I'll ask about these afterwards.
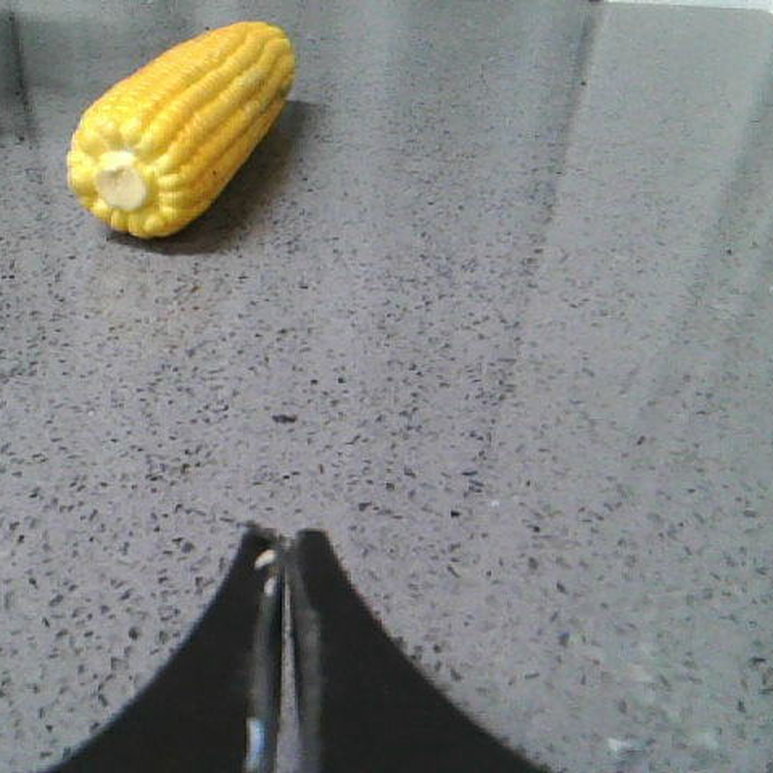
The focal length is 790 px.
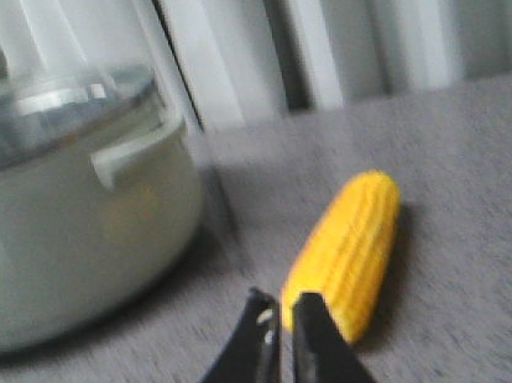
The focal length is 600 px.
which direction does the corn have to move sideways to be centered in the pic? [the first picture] Right.
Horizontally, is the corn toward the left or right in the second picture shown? Right.
